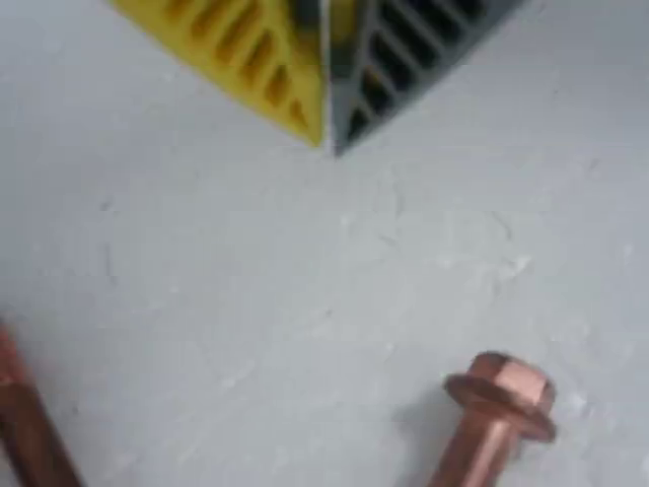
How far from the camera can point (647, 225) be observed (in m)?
0.20

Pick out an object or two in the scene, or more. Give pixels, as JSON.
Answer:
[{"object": "copper bolt", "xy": [494, 418]}]
